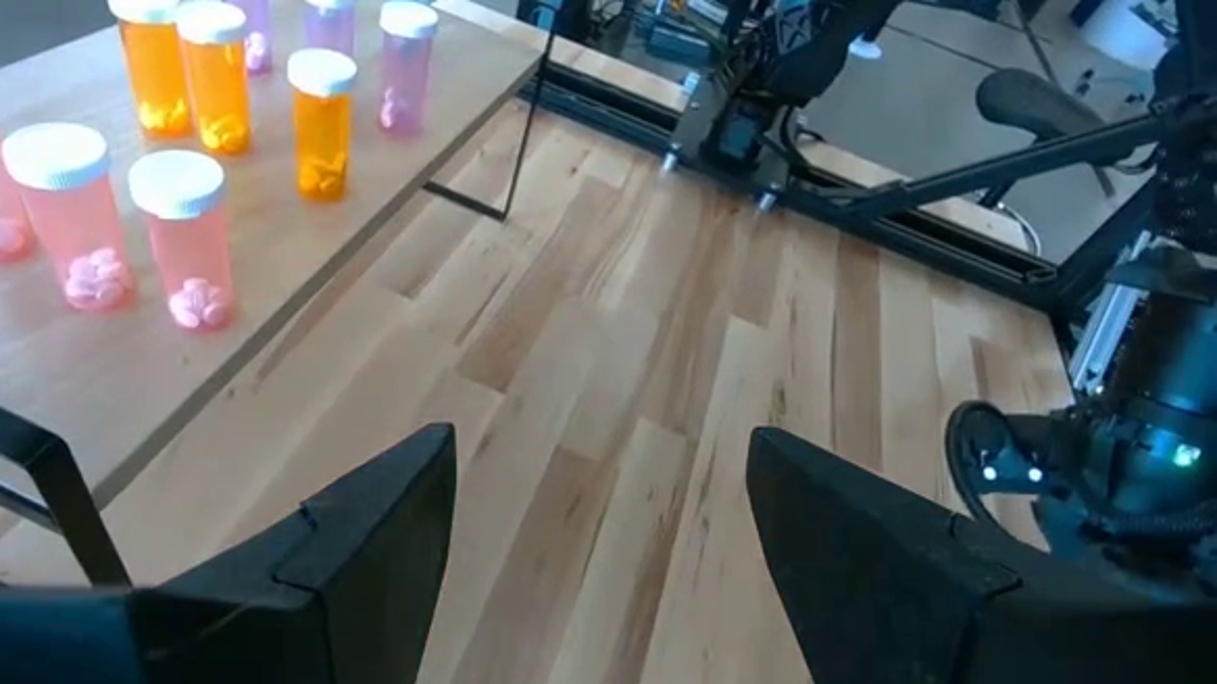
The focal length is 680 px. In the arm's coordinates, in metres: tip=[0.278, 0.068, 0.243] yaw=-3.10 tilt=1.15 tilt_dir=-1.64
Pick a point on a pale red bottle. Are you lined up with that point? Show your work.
Pale red bottle: at (178, 178)
Spot straight below the gripper: below the image
Offset right in the image ≈ -0.118 m
Offset up in the image ≈ 0.118 m
Image right, in the arm's axes = (cos(yaw), sin(yaw)) = (cos(-3.10), sin(-3.10)) = (-0.999, -0.042)
Image up, in the arm's axes = (-sin(yaw), cos(yaw)) = (0.042, -0.999)
Move = offset right * image right + offset up * image up = -0.118 * (-0.999, -0.042) + 0.118 * (0.042, -0.999) = (0.123, -0.113) m
Target = tip + move = (0.278, 0.068) + (0.123, -0.113) = (0.401, -0.045) m
Distance to move = sqrt(0.123^2 + (-0.113)^2) = 0.167 m
Lined up (within 0.02 m)? 0.167 >= 0.02, so no
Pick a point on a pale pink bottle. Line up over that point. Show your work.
Pale pink bottle: at (57, 157)
Spot straight below the gripper: below the image
Offset right in the image ≈ -0.152 m
Offset up in the image ≈ 0.115 m
Image right, in the arm's axes = (cos(yaw), sin(yaw)) = (cos(-3.10), sin(-3.10)) = (-0.999, -0.042)
Image up, in the arm's axes = (-sin(yaw), cos(yaw)) = (0.042, -0.999)
Move = offset right * image right + offset up * image up = -0.152 * (-0.999, -0.042) + 0.115 * (0.042, -0.999) = (0.157, -0.109) m
Target = tip + move = (0.278, 0.068) + (0.157, -0.109) = (0.435, -0.041) m
Distance to move = sqrt(0.157^2 + (-0.109)^2) = 0.191 m
Lined up before moving (within 0.02 m)? 0.191 >= 0.02, so no
